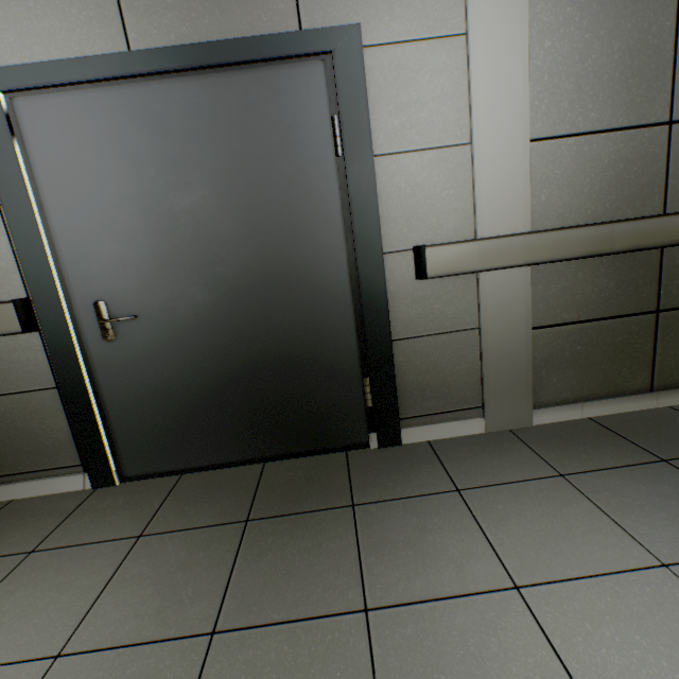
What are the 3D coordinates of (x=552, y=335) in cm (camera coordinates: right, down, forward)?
(125, -2, 199)

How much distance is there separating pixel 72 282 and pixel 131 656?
1.66m

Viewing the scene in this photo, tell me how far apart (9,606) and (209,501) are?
773 millimetres

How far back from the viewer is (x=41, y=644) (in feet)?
3.73

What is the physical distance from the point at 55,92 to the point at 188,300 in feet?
3.67

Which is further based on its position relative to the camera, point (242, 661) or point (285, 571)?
point (285, 571)

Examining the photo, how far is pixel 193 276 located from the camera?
5.94 ft

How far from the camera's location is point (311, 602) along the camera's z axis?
116cm

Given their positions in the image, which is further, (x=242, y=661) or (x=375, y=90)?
(x=375, y=90)

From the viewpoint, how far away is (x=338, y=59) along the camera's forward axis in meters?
1.62

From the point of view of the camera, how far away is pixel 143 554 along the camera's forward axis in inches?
57.8

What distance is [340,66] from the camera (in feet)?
5.35

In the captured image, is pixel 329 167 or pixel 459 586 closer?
pixel 459 586

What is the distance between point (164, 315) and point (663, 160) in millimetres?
2810

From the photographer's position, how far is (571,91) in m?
1.73

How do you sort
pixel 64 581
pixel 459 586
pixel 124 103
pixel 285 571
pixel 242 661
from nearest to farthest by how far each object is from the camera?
pixel 242 661 → pixel 459 586 → pixel 285 571 → pixel 64 581 → pixel 124 103

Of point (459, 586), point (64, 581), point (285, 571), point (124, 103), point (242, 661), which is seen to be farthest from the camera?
point (124, 103)

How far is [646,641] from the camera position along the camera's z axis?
926mm

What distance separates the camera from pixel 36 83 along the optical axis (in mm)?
1589

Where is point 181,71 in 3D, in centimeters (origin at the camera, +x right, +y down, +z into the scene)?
(-75, -128, 162)

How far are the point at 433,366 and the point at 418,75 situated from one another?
1505 mm

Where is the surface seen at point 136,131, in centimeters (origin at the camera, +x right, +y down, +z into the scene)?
(-99, -102, 166)

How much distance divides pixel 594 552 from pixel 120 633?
166cm
